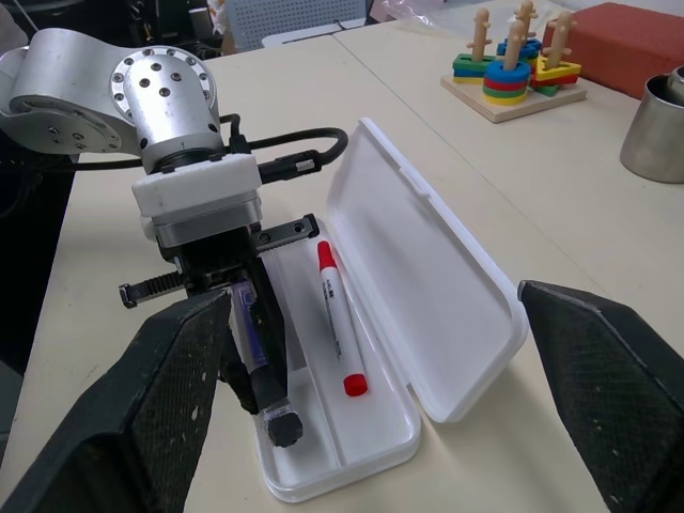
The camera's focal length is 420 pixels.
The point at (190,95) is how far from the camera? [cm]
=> 22.7 cm
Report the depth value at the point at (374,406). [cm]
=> 24.6 cm
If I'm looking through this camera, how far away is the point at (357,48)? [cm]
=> 67.6 cm
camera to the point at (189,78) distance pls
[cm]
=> 23.3 cm
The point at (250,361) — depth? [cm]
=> 26.1 cm
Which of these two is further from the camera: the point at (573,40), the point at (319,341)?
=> The point at (573,40)
